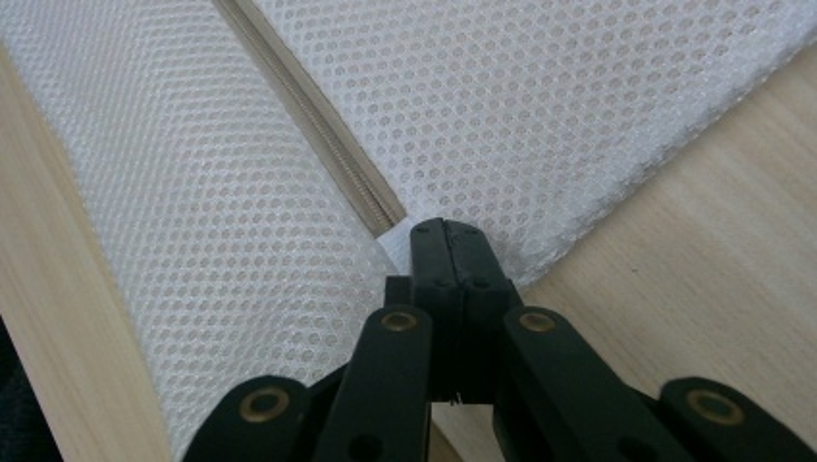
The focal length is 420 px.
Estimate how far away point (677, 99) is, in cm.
10.2
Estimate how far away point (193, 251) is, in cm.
12.8
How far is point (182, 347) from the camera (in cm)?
10.8
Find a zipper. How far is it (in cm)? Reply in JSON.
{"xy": [359, 178], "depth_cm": 12.3}
